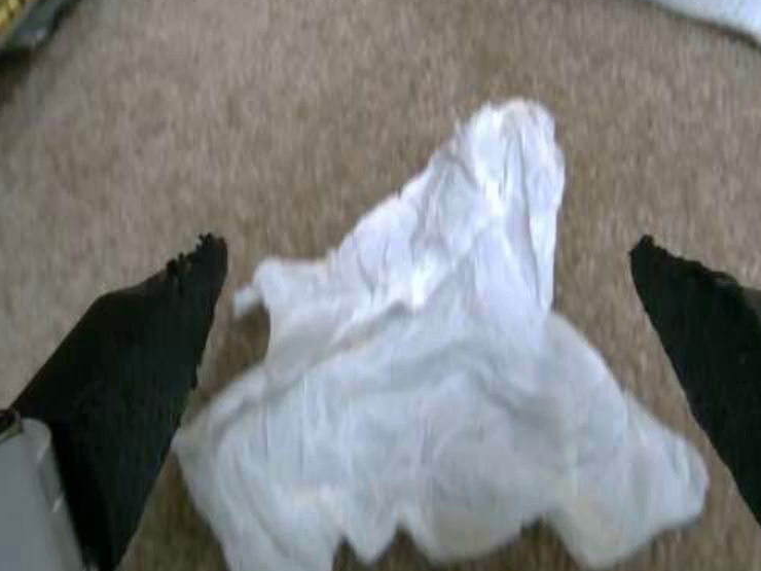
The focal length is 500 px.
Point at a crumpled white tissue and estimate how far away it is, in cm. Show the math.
Location: (441, 361)
Edge pixels: (189, 493), (571, 325)
Apparent span = √((571 - 189)² + (493 - 325)²) = 417 px
Real span ≈ 10.5 cm
Depth = focal length · real span / apparent span = 500 · 10.5 / 417 = 12.6 cm
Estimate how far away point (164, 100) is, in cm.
17.5
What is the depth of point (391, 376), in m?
0.125
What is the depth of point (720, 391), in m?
0.093
